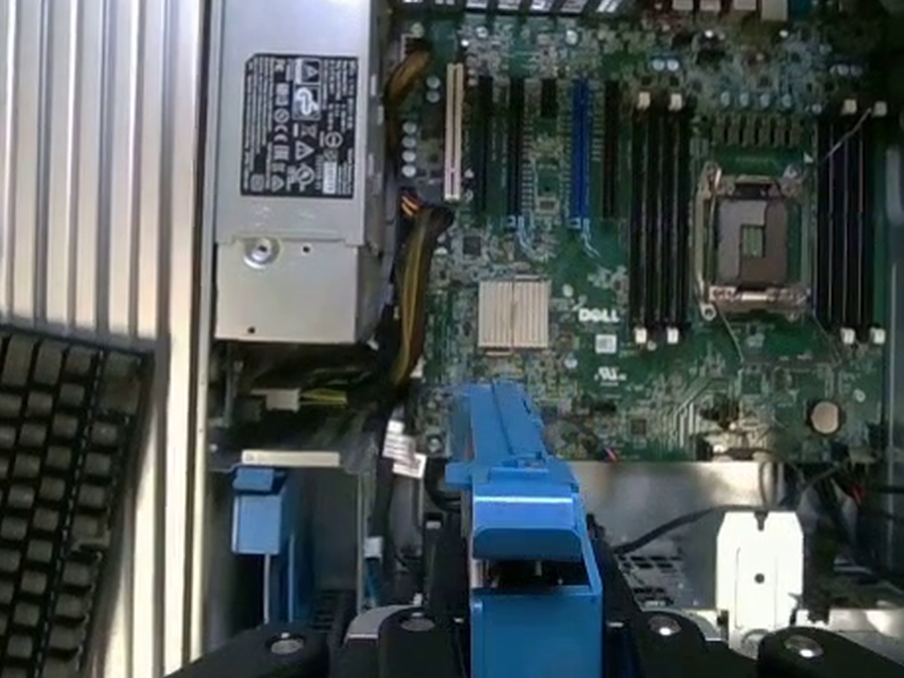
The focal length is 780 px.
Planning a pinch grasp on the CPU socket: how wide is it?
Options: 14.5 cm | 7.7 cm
7.7 cm
